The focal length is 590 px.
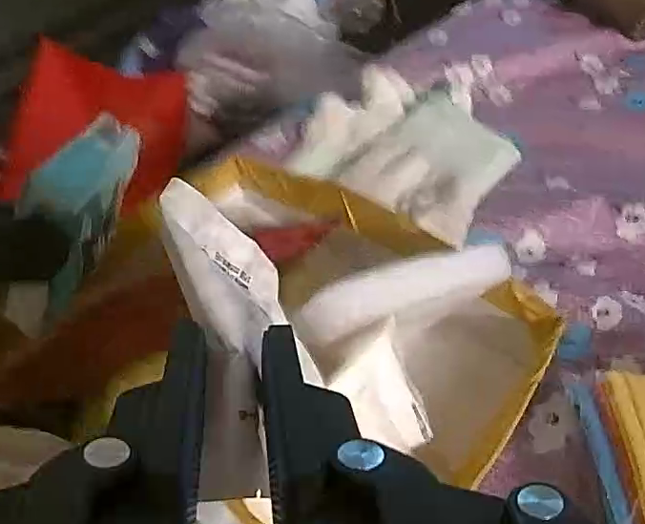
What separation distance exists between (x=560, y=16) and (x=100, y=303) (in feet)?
1.561

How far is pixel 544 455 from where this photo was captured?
0.717ft

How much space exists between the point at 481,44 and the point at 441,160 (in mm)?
172

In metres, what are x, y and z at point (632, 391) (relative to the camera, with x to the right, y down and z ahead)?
(0.123, 0.053, 0.206)

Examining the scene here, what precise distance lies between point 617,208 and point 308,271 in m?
0.184

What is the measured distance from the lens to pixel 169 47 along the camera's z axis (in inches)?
41.01

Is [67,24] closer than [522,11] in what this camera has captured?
No

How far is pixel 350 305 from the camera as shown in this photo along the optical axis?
187 mm

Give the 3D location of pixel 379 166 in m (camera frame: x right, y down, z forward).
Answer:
(0.033, -0.054, 0.338)

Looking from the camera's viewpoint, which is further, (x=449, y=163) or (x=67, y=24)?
(x=67, y=24)

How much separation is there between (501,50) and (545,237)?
0.212 m

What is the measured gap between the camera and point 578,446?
217mm

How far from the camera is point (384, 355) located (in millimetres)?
185

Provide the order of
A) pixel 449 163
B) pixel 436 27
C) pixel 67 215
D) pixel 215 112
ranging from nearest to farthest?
pixel 67 215
pixel 449 163
pixel 436 27
pixel 215 112

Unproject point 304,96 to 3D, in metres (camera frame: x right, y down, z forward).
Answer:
(-0.027, -0.277, 0.969)

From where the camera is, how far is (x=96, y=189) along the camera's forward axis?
17.0 cm

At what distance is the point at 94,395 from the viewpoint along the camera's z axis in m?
0.191

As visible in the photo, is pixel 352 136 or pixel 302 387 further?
pixel 352 136

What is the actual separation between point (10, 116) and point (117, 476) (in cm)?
102.1

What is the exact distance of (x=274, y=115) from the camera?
0.988 meters

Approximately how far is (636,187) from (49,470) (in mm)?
344

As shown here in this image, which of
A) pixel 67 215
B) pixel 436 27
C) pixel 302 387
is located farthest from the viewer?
pixel 436 27

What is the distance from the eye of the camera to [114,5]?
1.042 meters
